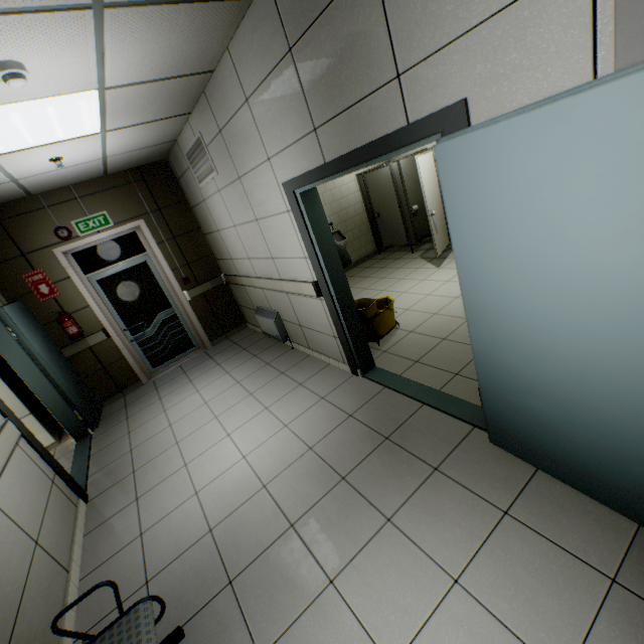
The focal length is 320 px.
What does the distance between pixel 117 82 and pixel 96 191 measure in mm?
3117

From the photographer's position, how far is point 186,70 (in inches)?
109

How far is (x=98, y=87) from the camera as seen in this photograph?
249cm

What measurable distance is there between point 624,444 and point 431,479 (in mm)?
1143

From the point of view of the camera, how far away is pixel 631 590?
1468mm

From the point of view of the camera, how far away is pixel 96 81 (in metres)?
2.40

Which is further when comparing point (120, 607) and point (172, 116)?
point (172, 116)

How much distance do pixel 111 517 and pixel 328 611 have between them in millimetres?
2389

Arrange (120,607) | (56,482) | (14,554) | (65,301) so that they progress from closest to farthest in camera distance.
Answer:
(120,607), (14,554), (56,482), (65,301)

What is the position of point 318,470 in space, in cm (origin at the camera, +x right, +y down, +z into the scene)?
(-3, 124, 270)

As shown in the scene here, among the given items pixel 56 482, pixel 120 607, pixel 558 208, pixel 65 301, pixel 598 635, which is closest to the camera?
pixel 558 208

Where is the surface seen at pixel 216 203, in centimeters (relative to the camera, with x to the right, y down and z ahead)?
(-152, -171, 465)

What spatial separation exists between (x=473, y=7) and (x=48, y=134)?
3.56 m

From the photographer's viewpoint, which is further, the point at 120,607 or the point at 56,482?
the point at 56,482

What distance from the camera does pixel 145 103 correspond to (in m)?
3.07

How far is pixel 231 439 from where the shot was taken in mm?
3477

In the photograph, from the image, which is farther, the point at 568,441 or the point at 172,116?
the point at 172,116

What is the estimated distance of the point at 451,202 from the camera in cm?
166

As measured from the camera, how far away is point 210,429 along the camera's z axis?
3787 millimetres

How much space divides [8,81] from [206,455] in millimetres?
3251

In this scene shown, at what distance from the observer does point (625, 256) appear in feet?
3.82

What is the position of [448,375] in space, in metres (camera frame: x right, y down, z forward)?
(1.25, 0.53, 3.20)

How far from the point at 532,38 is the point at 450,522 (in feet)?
7.95
